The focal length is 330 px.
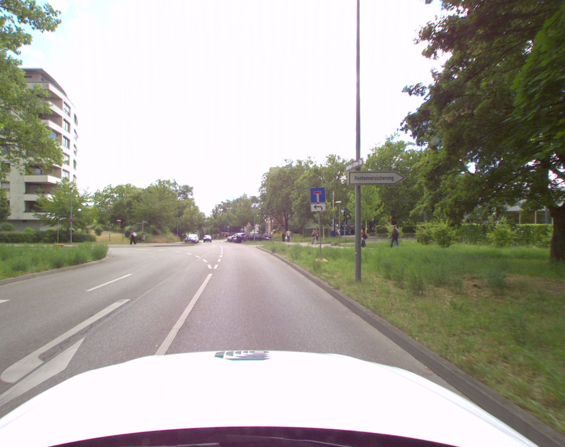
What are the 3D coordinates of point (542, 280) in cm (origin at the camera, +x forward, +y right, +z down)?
(902, 616, 136)

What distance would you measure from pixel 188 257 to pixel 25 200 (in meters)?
41.9

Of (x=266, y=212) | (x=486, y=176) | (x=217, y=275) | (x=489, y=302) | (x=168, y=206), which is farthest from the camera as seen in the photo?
(x=266, y=212)

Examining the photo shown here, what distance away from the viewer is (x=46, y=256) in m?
12.2

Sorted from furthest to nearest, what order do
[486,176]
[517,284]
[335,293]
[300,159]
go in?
[300,159], [486,176], [517,284], [335,293]

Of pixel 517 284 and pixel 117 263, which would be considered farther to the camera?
pixel 117 263

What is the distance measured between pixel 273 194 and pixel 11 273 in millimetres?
66003

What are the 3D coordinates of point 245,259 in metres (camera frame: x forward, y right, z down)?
(16.41, -1.94, 1.79)

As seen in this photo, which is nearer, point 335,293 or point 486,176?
point 335,293

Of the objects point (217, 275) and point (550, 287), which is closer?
point (550, 287)

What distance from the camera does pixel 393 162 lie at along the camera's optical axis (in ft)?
147

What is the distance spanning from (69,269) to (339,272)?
975 cm

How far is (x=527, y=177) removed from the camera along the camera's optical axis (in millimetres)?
9144

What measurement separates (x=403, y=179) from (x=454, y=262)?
326 cm

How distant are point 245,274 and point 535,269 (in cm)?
925

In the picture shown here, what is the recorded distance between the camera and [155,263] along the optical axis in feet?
47.5

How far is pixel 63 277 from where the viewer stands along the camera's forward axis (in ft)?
31.9

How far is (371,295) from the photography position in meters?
7.07

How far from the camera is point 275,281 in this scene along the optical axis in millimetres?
9586

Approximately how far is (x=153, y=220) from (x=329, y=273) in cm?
3801

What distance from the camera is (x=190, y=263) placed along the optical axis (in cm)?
1453

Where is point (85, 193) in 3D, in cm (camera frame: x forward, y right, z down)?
(3546, -2277, -337)

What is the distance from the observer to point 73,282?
29.1ft
